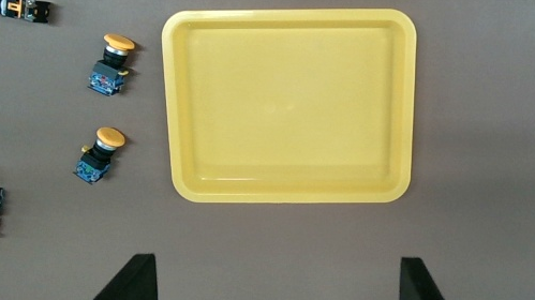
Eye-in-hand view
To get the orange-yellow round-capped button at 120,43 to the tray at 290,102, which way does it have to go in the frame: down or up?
down
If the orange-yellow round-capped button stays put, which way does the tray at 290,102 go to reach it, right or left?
left
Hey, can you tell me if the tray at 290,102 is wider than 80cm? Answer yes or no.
no
